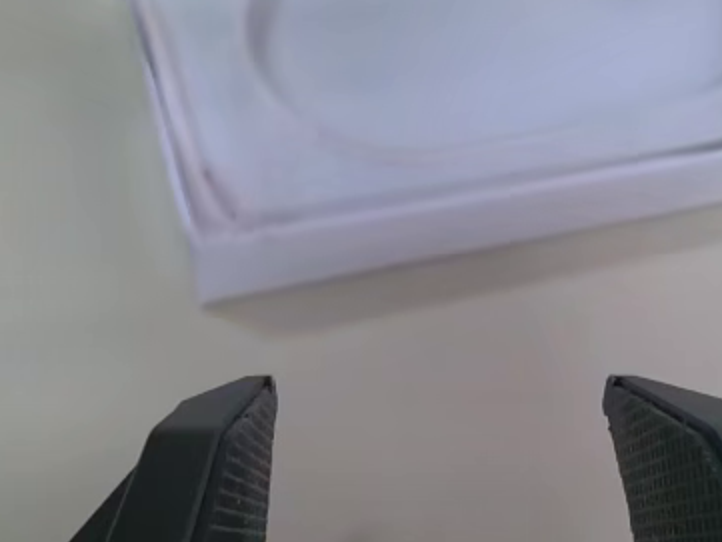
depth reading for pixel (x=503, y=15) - 20.0 cm.
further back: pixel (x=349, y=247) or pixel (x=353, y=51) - Pixel (x=353, y=51).
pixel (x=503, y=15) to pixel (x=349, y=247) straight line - 8.5 cm.
